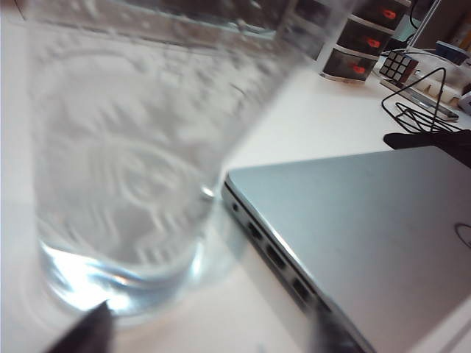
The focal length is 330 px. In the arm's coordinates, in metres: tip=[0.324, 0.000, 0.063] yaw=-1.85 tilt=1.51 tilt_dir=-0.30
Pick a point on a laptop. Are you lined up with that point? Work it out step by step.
Laptop: at (365, 234)
Where the gripper would land if lowered vertically: below the picture
Gap right in the picture ≈ 0.096 m
Gap up in the picture ≈ 0.094 m
Picture right, in the arm's axes = (cos(yaw), sin(yaw)) = (cos(-1.85), sin(-1.85)) = (-0.276, -0.961)
Picture up, in the arm's axes = (-sin(yaw), cos(yaw)) = (0.961, -0.276)
Move = gap right × picture right + gap up × picture up = 0.096 × (-0.276, -0.961) + 0.094 × (0.961, -0.276) = (0.064, -0.118) m
New position = tip + move = (0.324, 0.000) + (0.064, -0.118) = (0.388, -0.118) m
Length of the move = √(0.064² + (-0.118)²) = 0.134 m
Lined up (within 0.02 m)? 0.134 ≥ 0.02, so no
